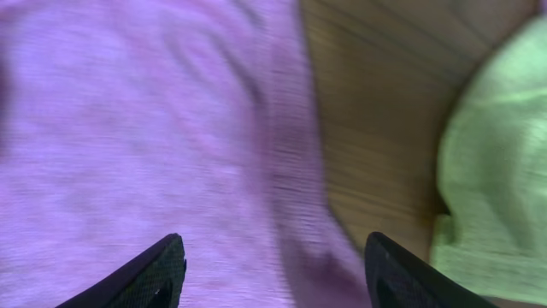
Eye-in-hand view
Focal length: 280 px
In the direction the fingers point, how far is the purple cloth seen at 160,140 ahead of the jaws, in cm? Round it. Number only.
9
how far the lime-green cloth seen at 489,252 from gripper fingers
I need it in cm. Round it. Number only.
19
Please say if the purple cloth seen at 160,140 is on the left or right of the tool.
left
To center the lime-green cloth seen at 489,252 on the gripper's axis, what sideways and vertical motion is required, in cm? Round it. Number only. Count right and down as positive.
15, 7
